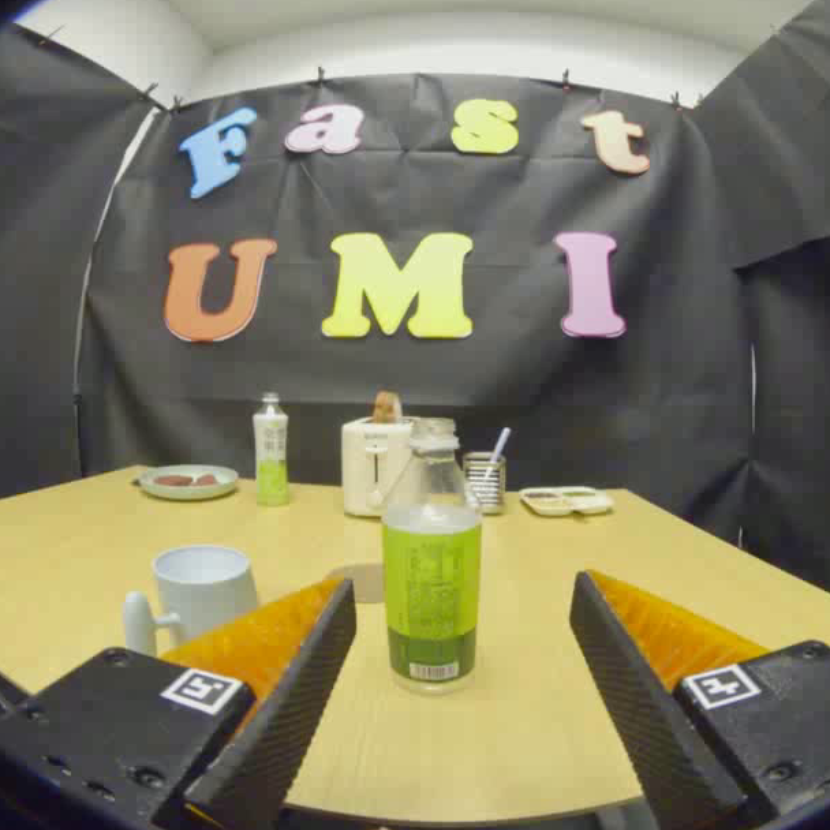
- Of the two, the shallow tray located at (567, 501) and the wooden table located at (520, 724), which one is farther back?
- The shallow tray.
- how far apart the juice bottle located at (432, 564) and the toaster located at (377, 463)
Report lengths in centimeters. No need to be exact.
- 46 centimeters.
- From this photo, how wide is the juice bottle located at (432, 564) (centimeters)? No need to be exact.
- 6 centimeters.
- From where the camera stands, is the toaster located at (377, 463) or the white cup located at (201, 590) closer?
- The white cup.
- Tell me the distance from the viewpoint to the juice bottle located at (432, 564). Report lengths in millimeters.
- 236 millimeters.
